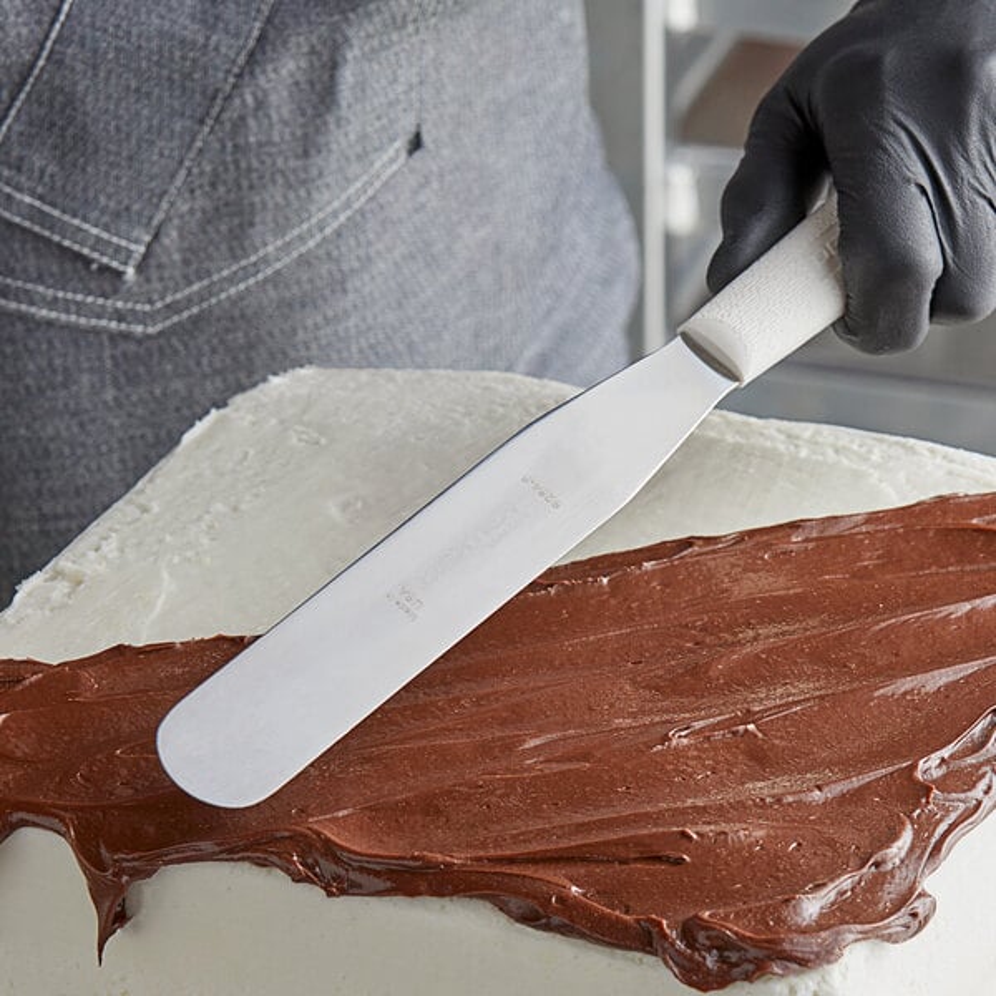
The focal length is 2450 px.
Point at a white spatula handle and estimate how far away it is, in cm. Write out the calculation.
Pixel: (774, 301)
Opposite edges: (716, 359), (837, 226)
Size in pixels = √((837 - 716)² + (359 - 226)²) = 180 px
Real size ≈ 5.8 cm
Depth = focal length × real size / size in pixels = 2450 × 5.8 / 180 = 78.9 cm
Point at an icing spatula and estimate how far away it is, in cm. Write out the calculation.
Pixel: (487, 535)
Opposite edges: (178, 784), (835, 251)
Size in pixels = √((835 - 178)² + (784 - 251)²) = 846 px
Real size ≈ 24.8 cm
Depth = focal length × real size / size in pixels = 2450 × 24.8 / 846 = 71.8 cm
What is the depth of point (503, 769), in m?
0.688
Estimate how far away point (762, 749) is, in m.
0.686
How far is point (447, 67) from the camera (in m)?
1.038
